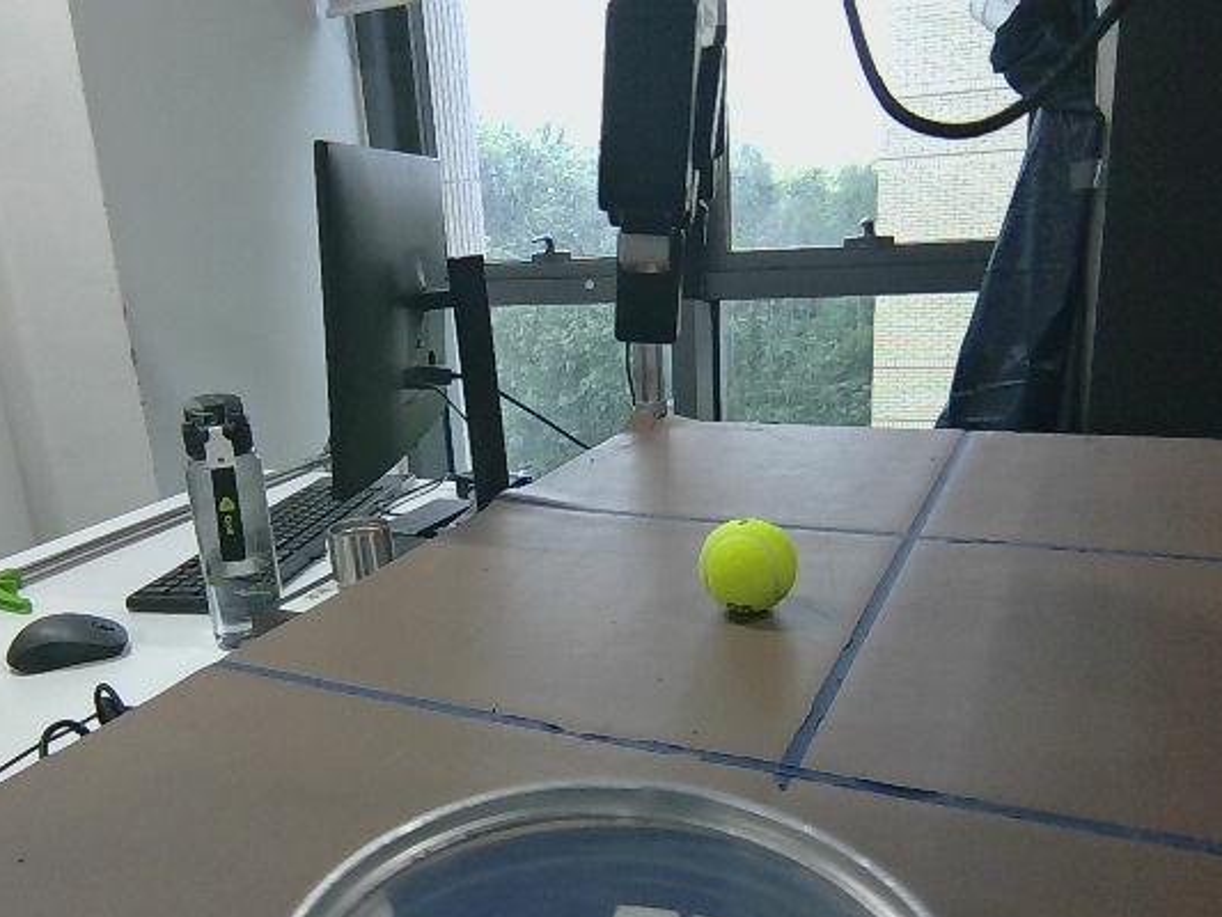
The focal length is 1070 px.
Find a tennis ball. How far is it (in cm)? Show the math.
Location: (750, 555)
Opposite edges: (700, 566), (796, 566)
Size in the image = 796 − 700 = 96 px
Actual size ≈ 6.6 cm
Depth = focal length × actual size / size in the image = 1070 × 6.6 / 96 = 73.6 cm
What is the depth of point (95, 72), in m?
2.18
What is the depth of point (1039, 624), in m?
0.71
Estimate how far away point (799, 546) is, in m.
0.89
